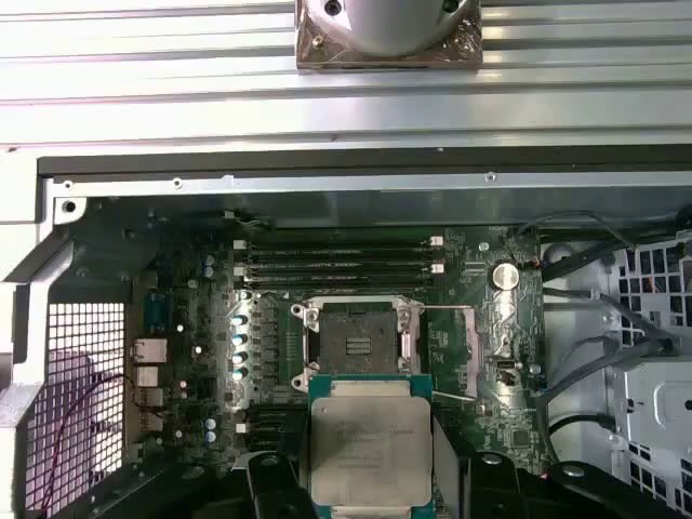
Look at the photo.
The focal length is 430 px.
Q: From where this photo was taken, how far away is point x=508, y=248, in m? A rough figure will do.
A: Roughly 0.33 m.
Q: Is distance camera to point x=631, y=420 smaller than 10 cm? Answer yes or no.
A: no
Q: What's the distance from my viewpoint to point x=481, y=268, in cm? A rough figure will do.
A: The camera is 33 cm from point x=481, y=268.
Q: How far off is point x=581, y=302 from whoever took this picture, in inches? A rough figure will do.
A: Roughly 14 in.
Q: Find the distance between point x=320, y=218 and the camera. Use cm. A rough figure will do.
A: That's 32 cm.
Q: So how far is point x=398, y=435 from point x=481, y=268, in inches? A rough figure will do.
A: ~8 in
